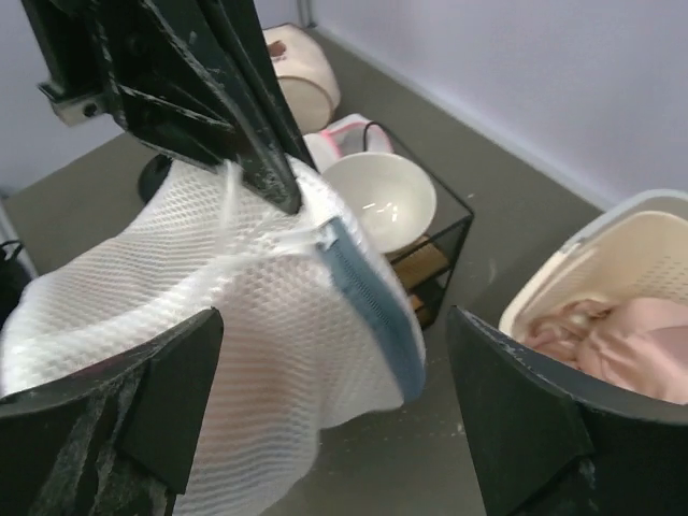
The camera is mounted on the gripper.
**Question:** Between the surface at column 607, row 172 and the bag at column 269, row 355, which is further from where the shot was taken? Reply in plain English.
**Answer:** When the bag at column 269, row 355 and the surface at column 607, row 172 are compared by camera distance, the farther is the surface at column 607, row 172.

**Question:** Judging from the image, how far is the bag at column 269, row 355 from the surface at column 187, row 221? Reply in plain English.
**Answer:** The Euclidean distance from the bag at column 269, row 355 to the surface at column 187, row 221 measures 6.8 centimetres.

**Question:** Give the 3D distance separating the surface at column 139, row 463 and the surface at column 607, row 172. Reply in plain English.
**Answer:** The direct distance between the surface at column 139, row 463 and the surface at column 607, row 172 works out to 71.5 centimetres.

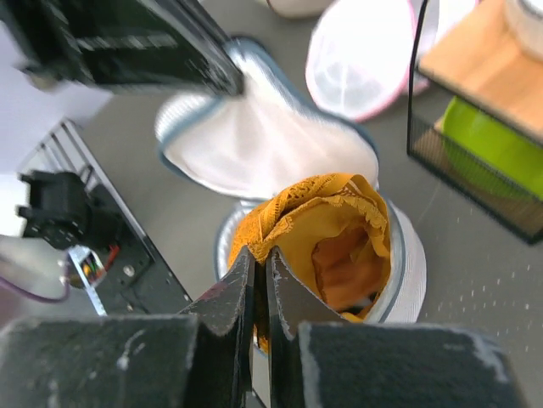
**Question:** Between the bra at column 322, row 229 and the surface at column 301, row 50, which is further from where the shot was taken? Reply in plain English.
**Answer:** When the surface at column 301, row 50 and the bra at column 322, row 229 are compared by camera distance, the farther is the surface at column 301, row 50.

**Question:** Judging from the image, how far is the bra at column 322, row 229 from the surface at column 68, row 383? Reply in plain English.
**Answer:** The Euclidean distance from the bra at column 322, row 229 to the surface at column 68, row 383 measures 14.8 centimetres.

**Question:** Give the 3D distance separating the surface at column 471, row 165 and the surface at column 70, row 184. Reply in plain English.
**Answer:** The direct distance between the surface at column 471, row 165 and the surface at column 70, row 184 works out to 46.2 centimetres.

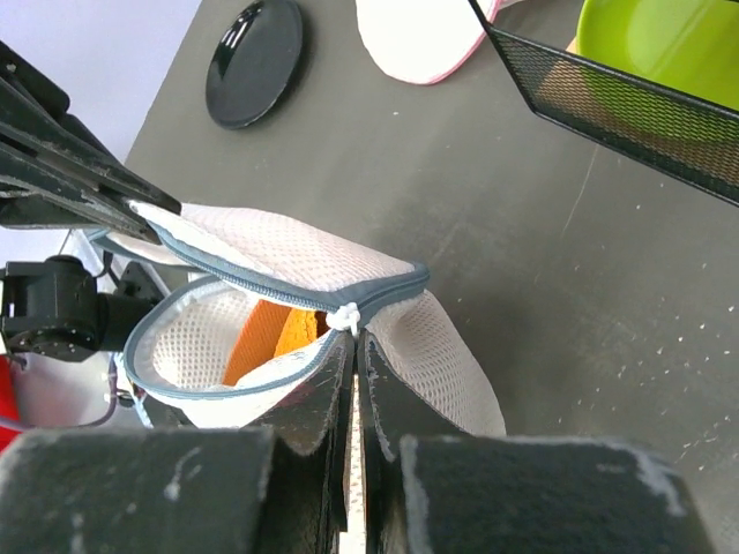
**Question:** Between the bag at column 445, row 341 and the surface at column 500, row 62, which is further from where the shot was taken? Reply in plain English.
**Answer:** When the surface at column 500, row 62 and the bag at column 445, row 341 are compared by camera distance, the farther is the surface at column 500, row 62.

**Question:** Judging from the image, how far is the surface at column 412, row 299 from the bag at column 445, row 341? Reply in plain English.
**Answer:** The Euclidean distance from the surface at column 412, row 299 to the bag at column 445, row 341 measures 2.7 centimetres.

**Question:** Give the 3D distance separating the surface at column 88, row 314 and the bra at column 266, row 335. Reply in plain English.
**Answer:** The direct distance between the surface at column 88, row 314 and the bra at column 266, row 335 works out to 31.8 centimetres.

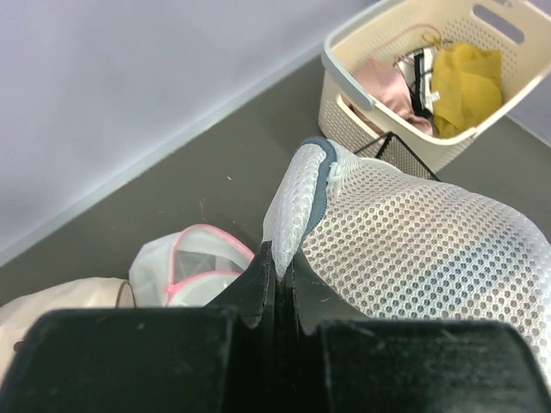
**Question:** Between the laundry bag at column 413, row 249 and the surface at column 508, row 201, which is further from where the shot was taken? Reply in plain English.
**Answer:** When the surface at column 508, row 201 and the laundry bag at column 413, row 249 are compared by camera distance, the farther is the surface at column 508, row 201.

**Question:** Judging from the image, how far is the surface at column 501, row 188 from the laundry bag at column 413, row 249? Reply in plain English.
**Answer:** The Euclidean distance from the surface at column 501, row 188 to the laundry bag at column 413, row 249 measures 62.6 centimetres.

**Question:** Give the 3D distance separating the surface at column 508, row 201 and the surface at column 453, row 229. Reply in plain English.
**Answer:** The direct distance between the surface at column 508, row 201 and the surface at column 453, row 229 works out to 60.1 centimetres.

